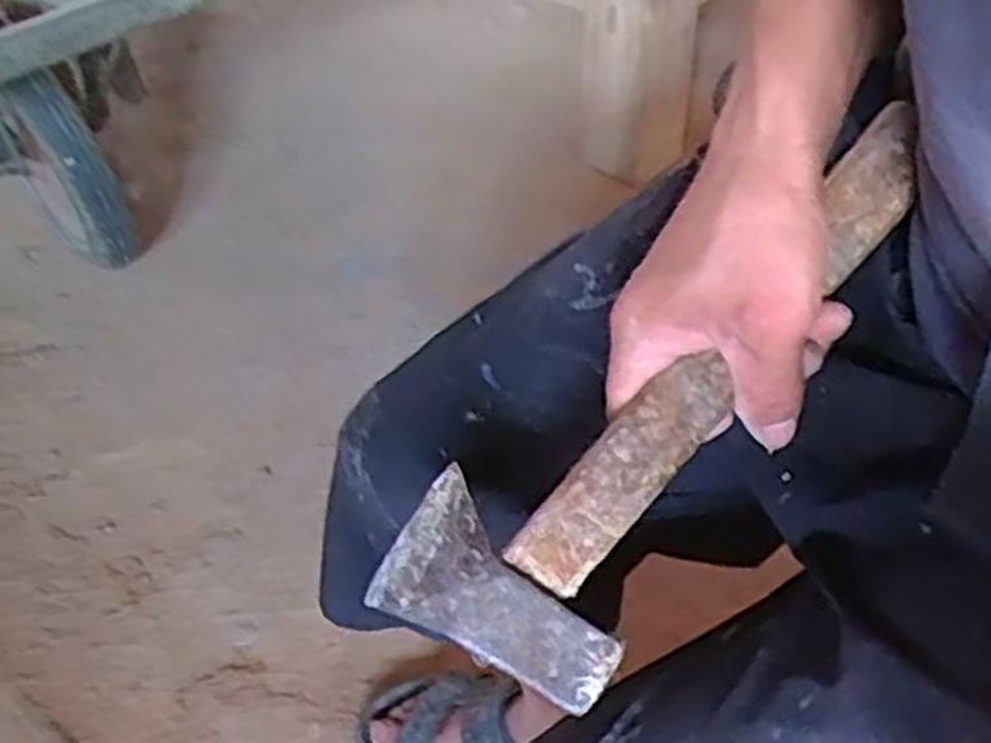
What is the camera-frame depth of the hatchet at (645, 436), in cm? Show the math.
Edge pixels: (898, 100), (528, 689)
Physical span across the view ≈ 27.5 cm
Span in pixels = sqrt((898 - 528)^2 + (689 - 100)^2) = 696 px
Focal length ≈ 970 px
Distance from the camera = focal length * physical span / span in pixels = 970 * 27.5 / 696 = 38.3 cm
